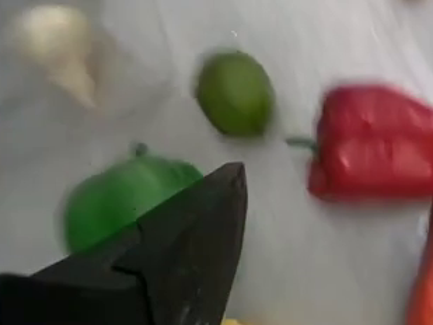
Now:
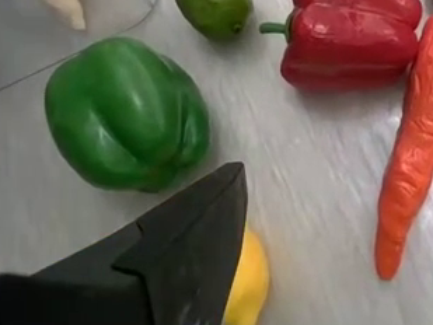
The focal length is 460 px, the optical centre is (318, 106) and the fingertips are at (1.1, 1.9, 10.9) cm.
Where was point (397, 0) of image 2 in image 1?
[431, 132]
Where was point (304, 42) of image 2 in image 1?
[336, 174]
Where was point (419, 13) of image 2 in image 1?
out of view
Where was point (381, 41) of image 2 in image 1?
[414, 174]
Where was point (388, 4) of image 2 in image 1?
[422, 137]
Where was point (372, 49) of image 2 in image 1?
[404, 182]
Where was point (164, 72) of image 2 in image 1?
[175, 179]
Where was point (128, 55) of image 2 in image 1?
[145, 176]
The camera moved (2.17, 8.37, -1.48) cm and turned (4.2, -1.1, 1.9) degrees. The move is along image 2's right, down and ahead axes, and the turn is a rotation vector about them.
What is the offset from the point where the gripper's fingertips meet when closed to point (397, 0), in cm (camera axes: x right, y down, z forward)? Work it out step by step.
Same point in image 1: (431, 132)
Lens distortion: small
Corrected for the turn = (431, 132) rotated by (-4.2, 1.1, -1.9) degrees = (443, 162)
Shift in y = 162 - 0 = 162 px
Pixels from centre = 162 - 106 = 56 px
Depth = (focal length × move down - pixels from centre × move ahead) / shift = (460 × 8.37 - 56 × (-1.48)) / 162 = (3850.2 - (-82.88)) / 162 = 3933.08 / 162 = 24.3 cm
Right of the camera = (x - centre x) × depth / focal length = (397 - 318) × 24.3 / 460 = 4.2 cm
Down from the camera = (y - centre y) × depth / focal length = (0 - 106) × 24.3 / 460 = -5.6 cm
Offset = (right, down, depth) - fingertips = (4.2, -5.6, 24.3) - (1.1, 1.9, 10.9) = (3.1, -7.5, 13.4) cm
Between the fingers? no
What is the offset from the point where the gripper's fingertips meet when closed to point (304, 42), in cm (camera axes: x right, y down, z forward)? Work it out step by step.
Same point in image 1: (336, 174)
Lens distortion: small
Corrected for the turn = (336, 174) rotated by (-4.2, 1.1, -1.9) degrees = (348, 208)
Shift in y = 208 - 42 = 166 px
Pixels from centre = 208 - 106 = 102 px
Depth = (focal length × move down - pixels from centre × move ahead) / shift = (460 × 8.37 - 102 × (-1.48)) / 166 = (3850.2 - (-150.96)) / 166 = 4001.16 / 166 = 24.1 cm
Right of the camera = (x - centre x) × depth / focal length = (304 - 318) × 24.1 / 460 = -0.7 cm
Down from the camera = (y - centre y) × depth / focal length = (42 - 106) × 24.1 / 460 = -3.4 cm
Offset = (right, down, depth) - fingertips = (-0.7, -3.4, 24.1) - (1.1, 1.9, 10.9) = (-1.8, -5.3, 13.2) cm
Between the fingers? no
